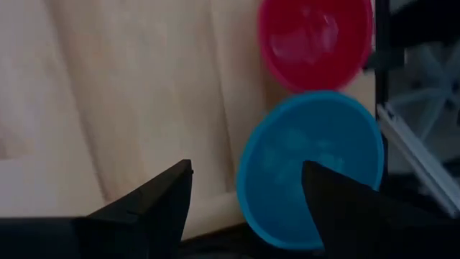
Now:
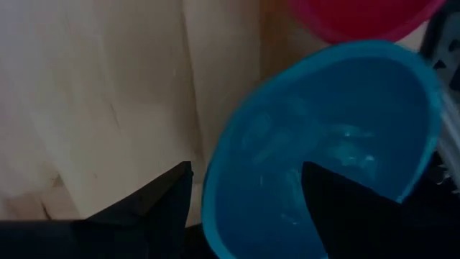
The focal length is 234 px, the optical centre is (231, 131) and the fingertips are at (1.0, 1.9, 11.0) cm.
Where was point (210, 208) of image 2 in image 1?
[244, 199]
